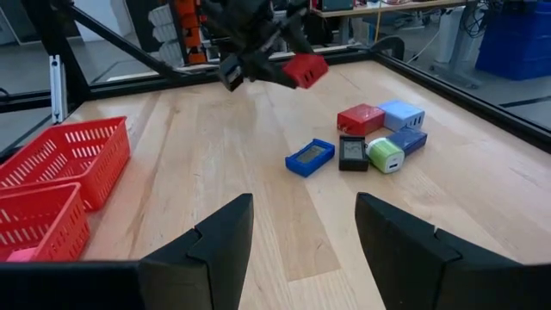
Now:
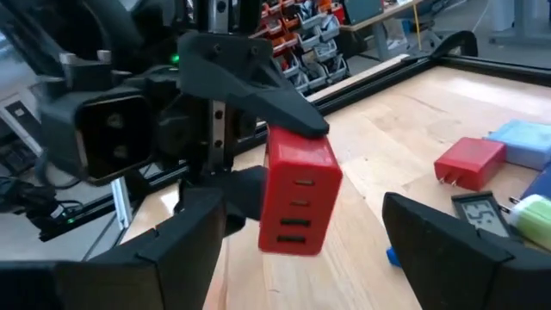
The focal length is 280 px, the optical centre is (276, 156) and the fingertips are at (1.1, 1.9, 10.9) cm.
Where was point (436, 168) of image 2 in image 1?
[337, 117]
